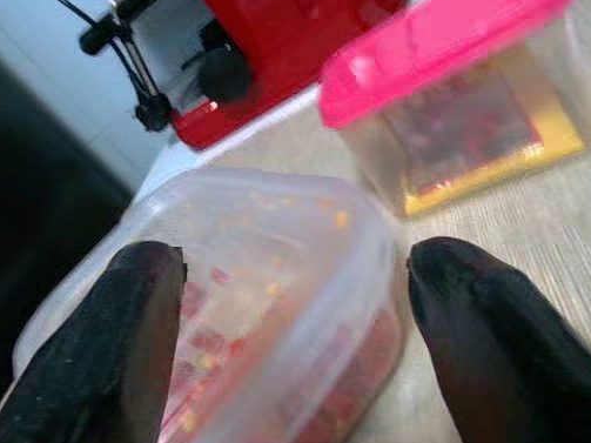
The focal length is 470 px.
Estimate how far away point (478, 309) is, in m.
0.07
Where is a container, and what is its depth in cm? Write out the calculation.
Pixel: (458, 96)
Edge pixels: (423, 1), (510, 175)
Size in the image = √((510 - 423)² + (175 - 1)²) = 195 px
Real size ≈ 8.3 cm
Depth = focal length × real size / size in the image = 470 × 8.3 / 195 = 20.0 cm
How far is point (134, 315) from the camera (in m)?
0.07
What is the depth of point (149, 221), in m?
0.28
